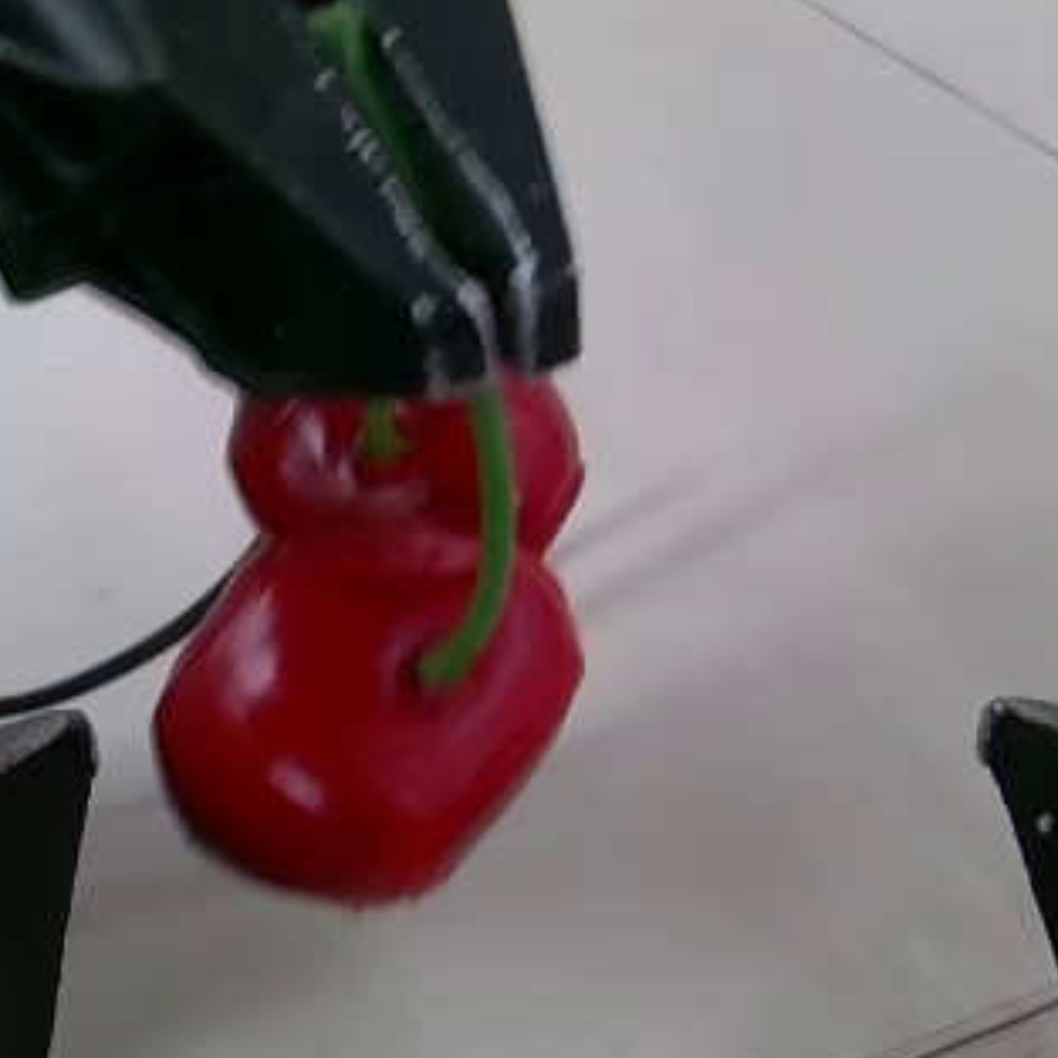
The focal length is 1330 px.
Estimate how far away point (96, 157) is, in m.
0.082
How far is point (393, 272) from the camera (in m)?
0.070
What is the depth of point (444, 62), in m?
0.075
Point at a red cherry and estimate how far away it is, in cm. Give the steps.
Position in the image: (343, 779)
Endpoints: (220, 603), (510, 797)
Size in the image = √((510 − 220)² + (797 − 603)²) = 349 px
Actual size ≈ 2.6 cm
Distance = focal length × actual size ÷ size in the image = 1330 × 2.6 ÷ 349 = 9.9 cm
